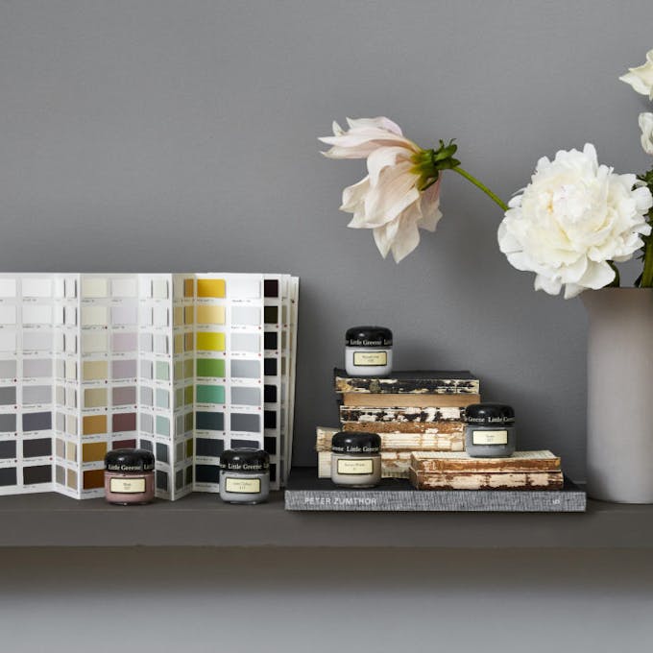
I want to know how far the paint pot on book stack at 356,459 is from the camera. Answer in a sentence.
The z-distance from the camera to the paint pot on book stack at 356,459 is 139cm.
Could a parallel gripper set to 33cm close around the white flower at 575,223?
yes
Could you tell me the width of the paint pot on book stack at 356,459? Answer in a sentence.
To fit around the paint pot on book stack at 356,459, the fingers should spread 5cm.
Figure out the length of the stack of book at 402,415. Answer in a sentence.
Measured end to end, the stack of book at 402,415 is approximately 17cm.
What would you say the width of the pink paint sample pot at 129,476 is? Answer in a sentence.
The pink paint sample pot at 129,476 measures 5cm across.
